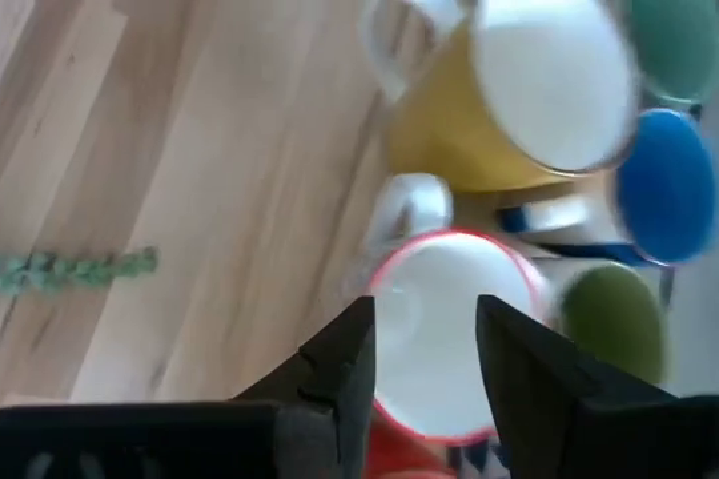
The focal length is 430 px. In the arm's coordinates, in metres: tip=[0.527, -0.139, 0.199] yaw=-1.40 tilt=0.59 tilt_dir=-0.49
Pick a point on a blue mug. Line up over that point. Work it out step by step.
Blue mug: at (638, 217)
Spot straight below the gripper: (293, 292)
Offset right in the picture ~ 0.176 m
Offset up in the picture ~ 0.046 m
Picture right, in the arm's axes = (cos(yaw), sin(yaw)) = (cos(-1.40), sin(-1.40)) = (0.170, -0.985)
Picture up, in the arm's axes = (-sin(yaw), cos(yaw)) = (0.985, 0.170)
Move = offset right * picture right + offset up * picture up = 0.176 * (0.170, -0.985) + 0.046 * (0.985, 0.170) = (0.075, -0.166) m
New position = tip + move = (0.527, -0.139) + (0.075, -0.166) = (0.602, -0.305) m
Length of the move = sqrt(0.075**2 + (-0.166)**2) = 0.182 m
Lined up to begin with (within 0.02 m)? 0.182 >= 0.02, so no
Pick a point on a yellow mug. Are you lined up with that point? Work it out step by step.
Yellow mug: at (513, 115)
Spot straight below the gripper: (293, 292)
Offset right in the picture ~ 0.057 m
Offset up in the picture ~ 0.074 m
Picture right, in the arm's axes = (cos(yaw), sin(yaw)) = (cos(-1.40), sin(-1.40)) = (0.170, -0.985)
Picture up, in the arm's axes = (-sin(yaw), cos(yaw)) = (0.985, 0.170)
Move = offset right * picture right + offset up * picture up = 0.057 * (0.170, -0.985) + 0.074 * (0.985, 0.170) = (0.083, -0.044) m
New position = tip + move = (0.527, -0.139) + (0.083, -0.044) = (0.610, -0.183) m
Length of the move = sqrt(0.083**2 + (-0.044)**2) = 0.094 m
Lined up (within 0.02 m)? 0.094 >= 0.02, so no
